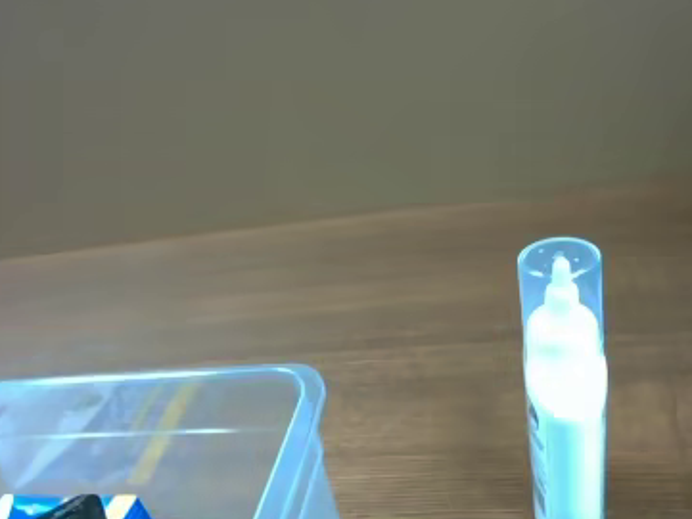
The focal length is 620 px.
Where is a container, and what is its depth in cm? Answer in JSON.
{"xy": [194, 439], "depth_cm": 29.7}
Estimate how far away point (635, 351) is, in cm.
38.4
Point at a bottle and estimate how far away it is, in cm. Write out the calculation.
Position in the image: (560, 261)
Endpoints: (528, 398), (607, 393)
Size in pixels = √((607 − 528)² + (398 − 393)²) = 79 px
Physical size ≈ 2.8 cm
Distance from the camera = focal length × physical size / size in pixels = 620 × 2.8 / 79 = 22.0 cm
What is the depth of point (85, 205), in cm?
64.4
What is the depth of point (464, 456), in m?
0.334
